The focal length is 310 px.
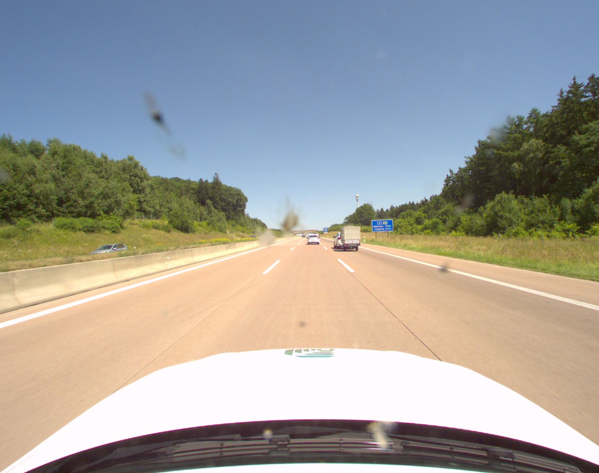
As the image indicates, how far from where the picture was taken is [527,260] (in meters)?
15.1

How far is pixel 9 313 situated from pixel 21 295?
0.70m

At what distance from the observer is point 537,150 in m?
57.6

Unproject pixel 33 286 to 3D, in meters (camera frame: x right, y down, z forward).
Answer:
(-6.31, 1.18, 7.51)

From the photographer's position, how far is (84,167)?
66.2 meters

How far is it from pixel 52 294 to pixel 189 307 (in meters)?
3.99

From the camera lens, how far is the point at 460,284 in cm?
889

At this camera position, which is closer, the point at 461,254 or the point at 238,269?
the point at 238,269

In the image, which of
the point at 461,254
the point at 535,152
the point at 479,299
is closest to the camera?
the point at 479,299

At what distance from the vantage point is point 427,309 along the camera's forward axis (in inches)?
239

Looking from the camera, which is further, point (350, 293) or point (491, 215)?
point (491, 215)

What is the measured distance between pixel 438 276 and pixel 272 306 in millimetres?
6528

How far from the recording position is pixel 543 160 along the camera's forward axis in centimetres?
5837

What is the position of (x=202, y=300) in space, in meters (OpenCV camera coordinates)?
(-2.30, 1.51, 7.46)

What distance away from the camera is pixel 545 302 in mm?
6392

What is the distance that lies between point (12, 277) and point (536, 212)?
4649cm

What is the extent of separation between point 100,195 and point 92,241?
2125 cm

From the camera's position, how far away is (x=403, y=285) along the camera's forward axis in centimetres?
883

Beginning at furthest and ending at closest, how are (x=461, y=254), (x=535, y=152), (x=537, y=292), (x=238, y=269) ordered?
1. (x=535, y=152)
2. (x=461, y=254)
3. (x=238, y=269)
4. (x=537, y=292)

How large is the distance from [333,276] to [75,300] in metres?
7.40

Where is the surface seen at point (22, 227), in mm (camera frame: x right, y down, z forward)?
(-31834, -1070, 36266)

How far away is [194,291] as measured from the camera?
8636 mm

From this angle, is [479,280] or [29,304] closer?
[29,304]
